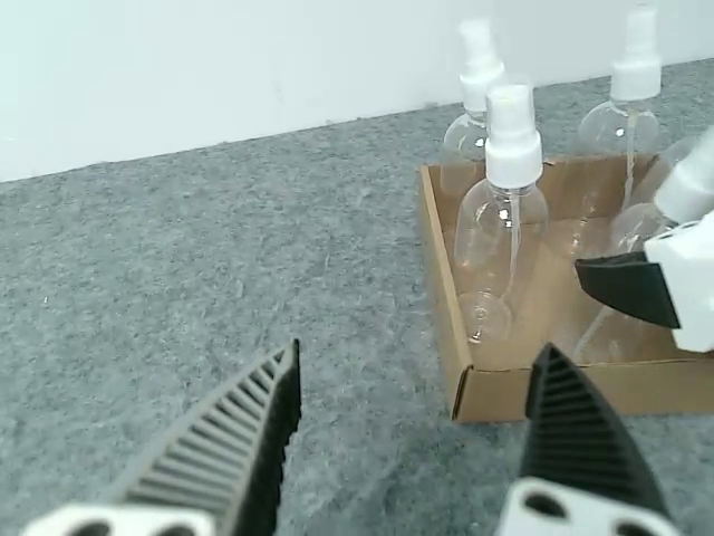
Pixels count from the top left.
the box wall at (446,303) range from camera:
0.274m
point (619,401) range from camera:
0.261m
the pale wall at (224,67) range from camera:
0.516m
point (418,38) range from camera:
0.529m
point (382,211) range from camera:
0.435m
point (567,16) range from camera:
0.536m
